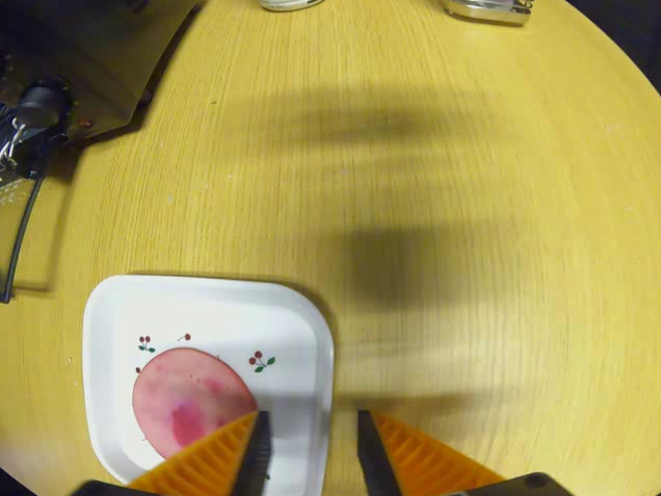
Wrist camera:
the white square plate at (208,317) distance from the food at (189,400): 0.056 metres
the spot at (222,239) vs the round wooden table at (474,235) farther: the spot at (222,239)
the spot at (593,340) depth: 0.132 metres
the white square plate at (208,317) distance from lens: 0.170 metres
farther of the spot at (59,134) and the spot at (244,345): the spot at (59,134)
